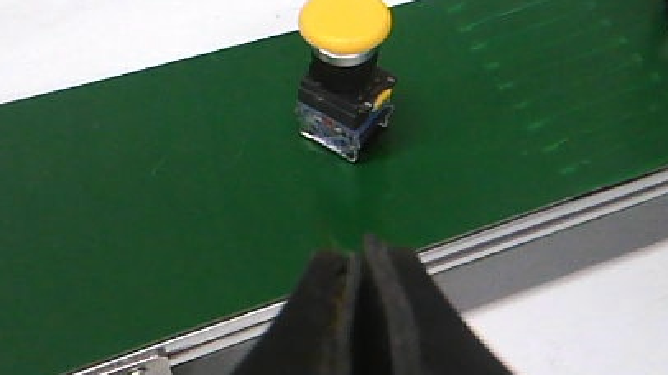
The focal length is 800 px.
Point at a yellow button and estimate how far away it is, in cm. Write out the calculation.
Pixel: (346, 22)
Edge pixels: (300, 21), (390, 21)
Size in pixels = 390 - 300 = 90 px
Real size ~ 3.5 cm
Depth = focal length * real size / size in pixels = 800 * 3.5 / 90 = 31.1 cm
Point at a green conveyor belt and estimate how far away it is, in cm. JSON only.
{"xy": [17, 244], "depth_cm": 34.3}
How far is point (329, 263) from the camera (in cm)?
11.2
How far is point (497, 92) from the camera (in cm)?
40.2
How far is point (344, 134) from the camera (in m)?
0.354
